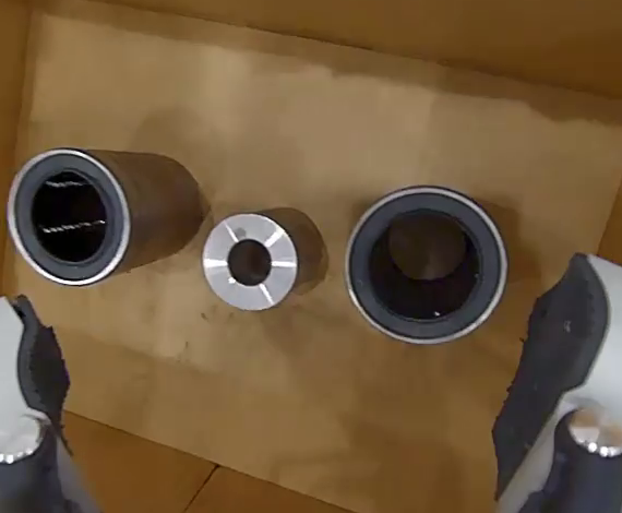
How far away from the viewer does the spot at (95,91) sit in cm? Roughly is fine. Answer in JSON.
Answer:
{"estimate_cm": 26}
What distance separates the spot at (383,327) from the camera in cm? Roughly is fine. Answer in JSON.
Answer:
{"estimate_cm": 17}
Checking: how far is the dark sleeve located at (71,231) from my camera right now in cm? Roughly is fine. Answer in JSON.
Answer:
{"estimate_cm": 21}
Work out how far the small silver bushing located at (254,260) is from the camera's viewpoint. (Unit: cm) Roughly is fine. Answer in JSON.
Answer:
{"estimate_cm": 21}
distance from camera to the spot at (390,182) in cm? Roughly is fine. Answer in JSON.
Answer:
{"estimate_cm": 23}
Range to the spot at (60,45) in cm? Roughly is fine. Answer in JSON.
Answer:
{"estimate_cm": 26}
